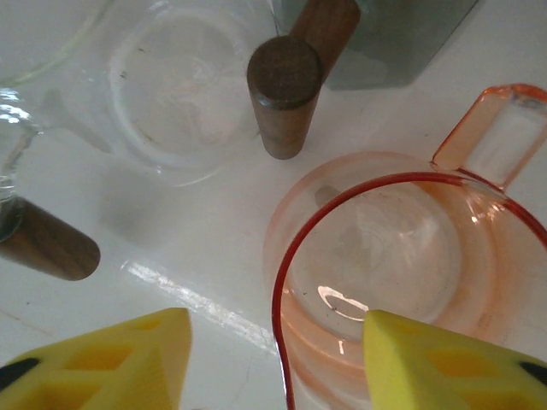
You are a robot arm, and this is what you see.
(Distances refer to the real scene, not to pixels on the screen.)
distance between the point at (203,229) and the point at (251,48) = 10 cm.
camera depth of the point at (372,72) = 17 cm.
camera range to the point at (251,48) = 18 cm.
closer: the point at (55,193) or the point at (381,204) = The point at (381,204).
